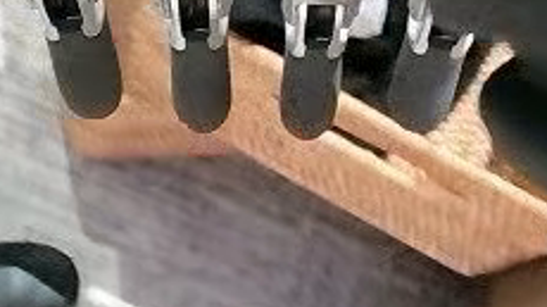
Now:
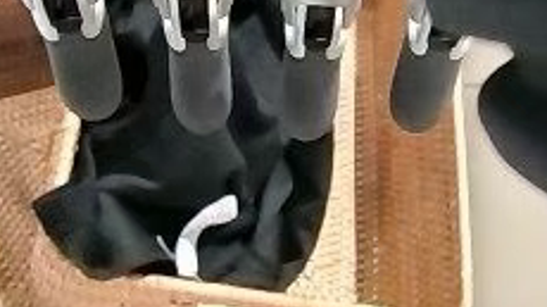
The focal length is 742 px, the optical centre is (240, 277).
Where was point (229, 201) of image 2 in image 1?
[379, 2]
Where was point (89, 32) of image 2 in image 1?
on the gripper
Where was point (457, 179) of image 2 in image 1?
out of view
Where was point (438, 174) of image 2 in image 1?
out of view
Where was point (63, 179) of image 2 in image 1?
out of view
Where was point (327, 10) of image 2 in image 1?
on the gripper
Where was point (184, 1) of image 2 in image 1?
on the gripper
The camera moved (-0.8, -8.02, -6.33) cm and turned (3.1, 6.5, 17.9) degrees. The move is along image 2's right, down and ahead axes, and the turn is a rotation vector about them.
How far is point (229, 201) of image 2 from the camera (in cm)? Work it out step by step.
Same point in image 1: (379, 2)
Lens distortion: small
With the camera's turn undone = (379, 2) rotated by (-3.1, -6.5, -17.9) degrees = (211, 33)
Parallax in y = 33 - 201 = -168 px
Pixels from centre = 33 - 277 = -244 px
Depth = (focal length * move down - pixels from centre * move ahead) / parallax = (742 * (-8.02) - (-244) * (-6.33)) / (-168) = (-5950.84 - 1544.52) / (-168) = -7495.36 / (-168) = 44.6 cm
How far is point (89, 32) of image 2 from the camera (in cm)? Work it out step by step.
Same point in image 1: it moves with the camera, so can't triangulate
Estimated depth ~ 14.9 cm
